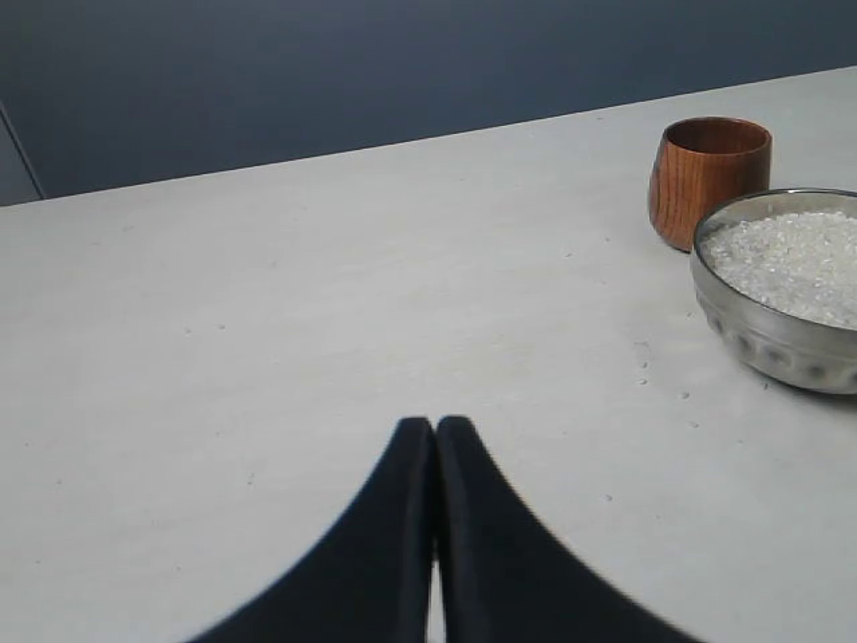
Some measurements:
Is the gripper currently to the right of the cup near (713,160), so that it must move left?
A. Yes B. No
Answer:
B. No
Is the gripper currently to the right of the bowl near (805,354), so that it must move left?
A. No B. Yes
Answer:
A. No
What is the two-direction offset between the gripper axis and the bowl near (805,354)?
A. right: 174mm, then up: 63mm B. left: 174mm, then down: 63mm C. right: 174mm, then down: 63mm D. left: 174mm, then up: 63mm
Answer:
C. right: 174mm, then down: 63mm
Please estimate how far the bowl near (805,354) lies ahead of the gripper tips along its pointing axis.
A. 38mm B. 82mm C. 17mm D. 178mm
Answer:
D. 178mm
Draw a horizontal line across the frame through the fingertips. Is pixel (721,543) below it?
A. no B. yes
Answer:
B. yes
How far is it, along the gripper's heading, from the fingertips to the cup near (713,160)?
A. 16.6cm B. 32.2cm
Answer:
B. 32.2cm
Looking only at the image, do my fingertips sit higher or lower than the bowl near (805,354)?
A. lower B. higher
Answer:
A. lower
